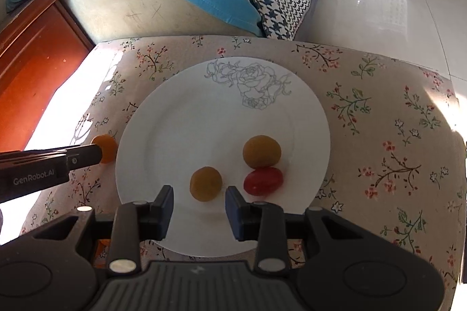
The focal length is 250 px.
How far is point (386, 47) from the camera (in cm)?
62.9
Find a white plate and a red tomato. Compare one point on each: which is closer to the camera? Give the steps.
White plate: pixel (197, 120), depth ≈ 25.6 cm
Red tomato: pixel (261, 182), depth ≈ 18.2 cm
Depths: 18.2 < 25.6
Closer to the camera: red tomato
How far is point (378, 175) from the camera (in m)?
0.166
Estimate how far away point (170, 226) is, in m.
0.199
